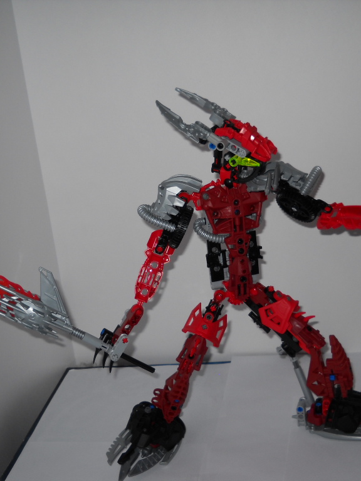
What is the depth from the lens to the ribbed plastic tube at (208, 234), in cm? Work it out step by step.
Edge pixels: (194, 222), (224, 241)
True span parallel to the image plane ≈ 2.9 cm
Span in the image = √((224 - 194)² + (241 - 222)²) = 36 px
Focal length ≈ 700 px
Depth = focal length · true span / span in the image = 700 · 2.9 / 36 = 56.4 cm
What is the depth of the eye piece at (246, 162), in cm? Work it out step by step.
Edge pixels: (228, 162), (260, 162)
True span parallel to the image plane ≈ 2.5 cm
Span in the image = 260 - 228 = 32 px
Depth = focal length · true span / span in the image = 700 · 2.5 / 32 = 54.7 cm
